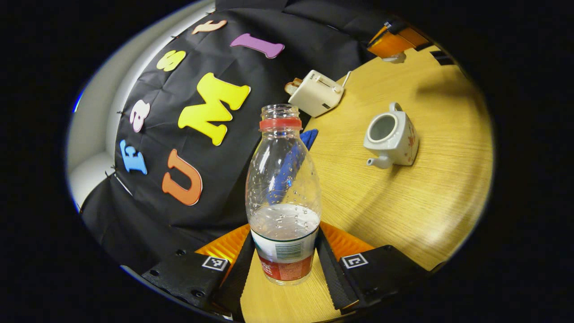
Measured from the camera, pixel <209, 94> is 529 millimeters away.
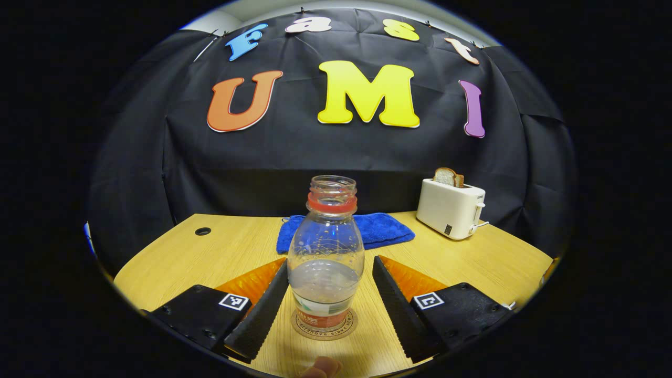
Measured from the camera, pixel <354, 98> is 434 millimeters away.
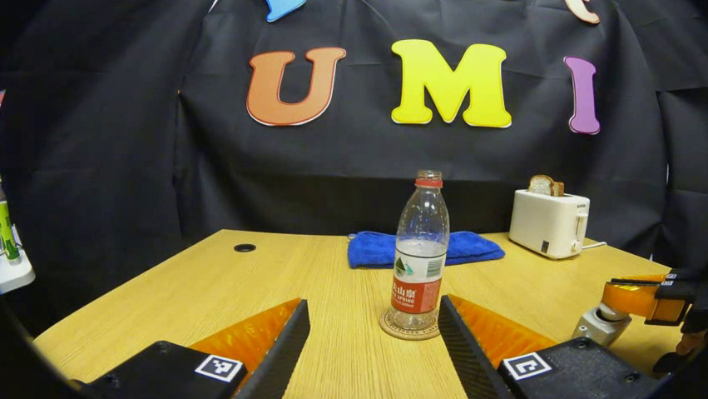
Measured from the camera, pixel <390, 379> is 203 millimeters away.
